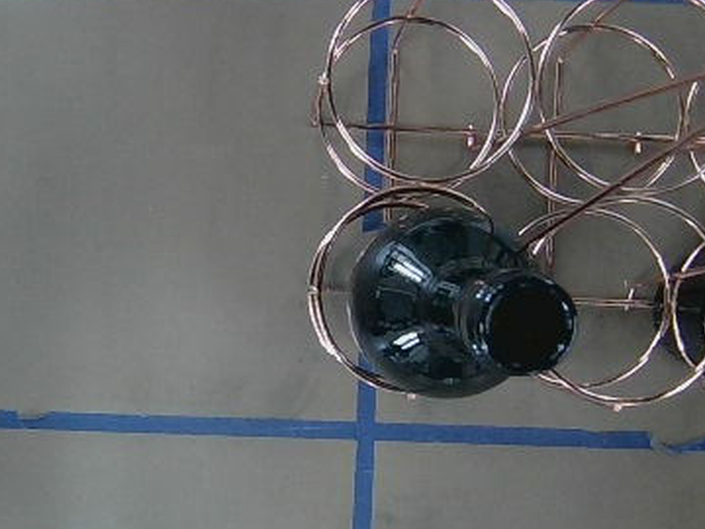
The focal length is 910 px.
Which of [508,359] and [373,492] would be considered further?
[373,492]

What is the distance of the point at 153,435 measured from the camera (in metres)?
0.479

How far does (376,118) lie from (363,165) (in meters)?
0.026

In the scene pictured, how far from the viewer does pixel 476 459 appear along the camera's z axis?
493mm

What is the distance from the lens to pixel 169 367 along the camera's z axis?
0.481 meters

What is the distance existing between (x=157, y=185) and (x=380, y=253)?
19.3cm

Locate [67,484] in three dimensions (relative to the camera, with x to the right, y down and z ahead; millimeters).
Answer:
(-155, 120, 474)

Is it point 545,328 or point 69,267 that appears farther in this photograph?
point 69,267

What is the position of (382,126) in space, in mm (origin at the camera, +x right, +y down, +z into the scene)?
(16, -74, 495)

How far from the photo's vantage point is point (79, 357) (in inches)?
18.77

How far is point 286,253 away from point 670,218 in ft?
0.671

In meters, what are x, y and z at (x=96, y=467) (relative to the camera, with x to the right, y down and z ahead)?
(-0.138, 0.110, 0.475)

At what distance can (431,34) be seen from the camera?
499 mm

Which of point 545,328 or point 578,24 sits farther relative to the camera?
point 578,24

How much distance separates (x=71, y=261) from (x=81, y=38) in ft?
0.394

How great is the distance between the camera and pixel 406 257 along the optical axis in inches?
12.87

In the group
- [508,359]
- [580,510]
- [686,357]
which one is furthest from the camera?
[580,510]

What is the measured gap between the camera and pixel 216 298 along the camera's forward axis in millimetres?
484

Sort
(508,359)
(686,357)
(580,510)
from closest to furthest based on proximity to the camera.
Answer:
(508,359) → (686,357) → (580,510)

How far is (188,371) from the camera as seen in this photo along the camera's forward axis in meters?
0.482

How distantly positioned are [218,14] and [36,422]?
241 millimetres

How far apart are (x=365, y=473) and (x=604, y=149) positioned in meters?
0.214

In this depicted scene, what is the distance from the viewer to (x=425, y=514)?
490 millimetres
